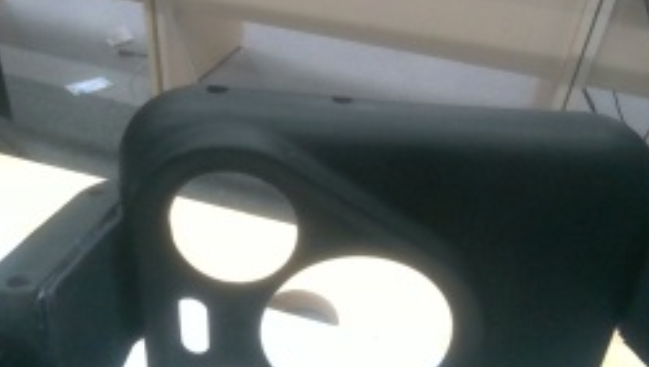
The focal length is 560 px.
whats closer to the camera point (125, 65) or point (102, 153)
=> point (102, 153)
Camera-to-point (53, 146) range (feet)? Leave out the unit.
=> 5.1
Compute the depth of point (593, 78) in camera coordinates. Give it in feet. Leave out the unit.
=> 4.7
From where the camera stands, is point (210, 42) or point (283, 239) closer?
=> point (283, 239)
What's the camera depth reading for point (146, 76) (feet)? Leave out the unit.
=> 6.5
